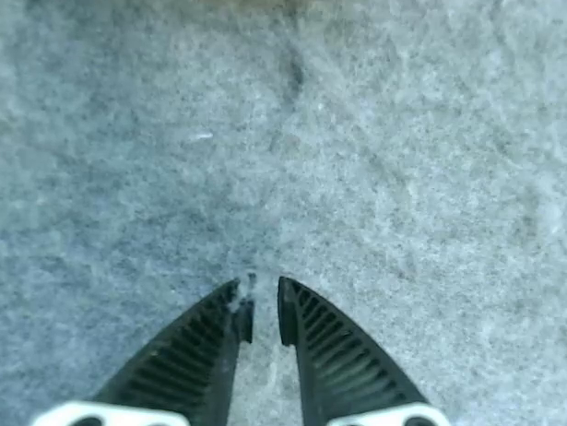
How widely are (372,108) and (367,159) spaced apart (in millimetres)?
18

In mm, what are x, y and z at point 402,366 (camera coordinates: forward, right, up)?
(133, 38, -49)

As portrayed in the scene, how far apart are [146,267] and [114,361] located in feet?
0.092

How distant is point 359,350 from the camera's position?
0.093m

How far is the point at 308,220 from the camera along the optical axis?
134mm

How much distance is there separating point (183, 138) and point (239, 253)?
0.040 metres

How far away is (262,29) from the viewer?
14.0 centimetres

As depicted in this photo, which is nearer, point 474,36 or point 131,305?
point 131,305

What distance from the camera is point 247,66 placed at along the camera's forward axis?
138 mm

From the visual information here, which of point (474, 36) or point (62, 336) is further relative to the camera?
point (474, 36)

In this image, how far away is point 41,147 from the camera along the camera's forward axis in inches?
5.06

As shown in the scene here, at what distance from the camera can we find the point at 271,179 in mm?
134

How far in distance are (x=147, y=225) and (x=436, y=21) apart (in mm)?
120

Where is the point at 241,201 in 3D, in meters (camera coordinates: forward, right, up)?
(0.133, -0.013, 0.004)

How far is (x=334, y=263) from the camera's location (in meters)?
0.133

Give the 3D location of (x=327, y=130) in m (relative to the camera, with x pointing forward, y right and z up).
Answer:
(0.138, 0.015, 0.027)

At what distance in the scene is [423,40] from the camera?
144 millimetres

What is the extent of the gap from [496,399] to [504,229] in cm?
5.6

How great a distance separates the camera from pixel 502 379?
13.5cm

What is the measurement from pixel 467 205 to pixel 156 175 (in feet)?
0.338
